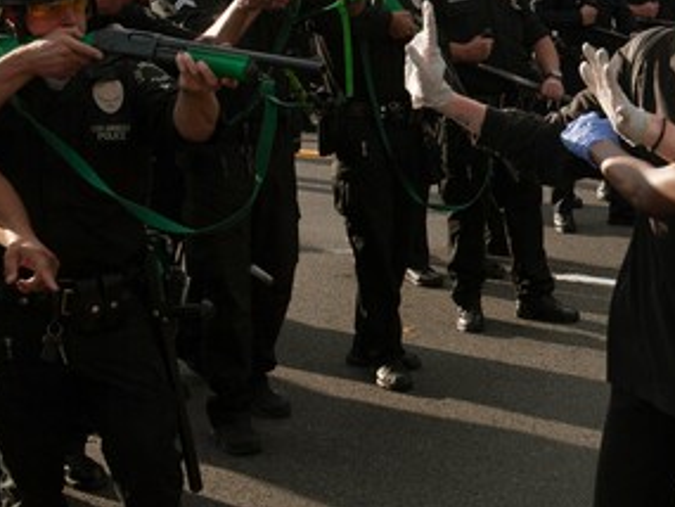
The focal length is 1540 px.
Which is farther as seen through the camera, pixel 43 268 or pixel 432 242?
pixel 432 242

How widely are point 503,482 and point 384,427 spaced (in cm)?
81

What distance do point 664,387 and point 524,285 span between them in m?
4.43

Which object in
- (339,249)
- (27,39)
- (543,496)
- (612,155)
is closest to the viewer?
(612,155)

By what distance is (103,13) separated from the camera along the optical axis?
5.39 metres

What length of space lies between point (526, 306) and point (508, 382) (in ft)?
3.64

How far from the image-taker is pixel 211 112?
13.1 feet

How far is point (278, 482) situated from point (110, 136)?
189 cm

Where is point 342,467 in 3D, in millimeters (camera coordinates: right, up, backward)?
(19, -785, -5663)

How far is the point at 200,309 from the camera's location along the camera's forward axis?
4.57 m

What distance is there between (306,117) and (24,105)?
8.67 ft

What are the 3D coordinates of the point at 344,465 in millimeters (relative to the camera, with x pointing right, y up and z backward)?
(28, -780, -5686)

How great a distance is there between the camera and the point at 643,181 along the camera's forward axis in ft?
10.2

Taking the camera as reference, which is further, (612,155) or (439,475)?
(439,475)

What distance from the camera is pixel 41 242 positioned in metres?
4.04

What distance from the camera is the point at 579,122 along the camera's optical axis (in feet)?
11.1

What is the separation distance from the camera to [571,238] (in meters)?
9.69

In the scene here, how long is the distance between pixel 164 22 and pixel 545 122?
256 cm

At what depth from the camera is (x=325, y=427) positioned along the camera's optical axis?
6150 millimetres

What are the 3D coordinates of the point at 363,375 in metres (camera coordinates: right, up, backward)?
(0.12, -0.54, -6.83)

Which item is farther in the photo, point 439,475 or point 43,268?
point 439,475

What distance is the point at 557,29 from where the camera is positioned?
33.0ft

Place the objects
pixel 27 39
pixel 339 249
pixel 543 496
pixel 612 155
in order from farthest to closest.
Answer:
pixel 339 249 > pixel 543 496 > pixel 27 39 > pixel 612 155
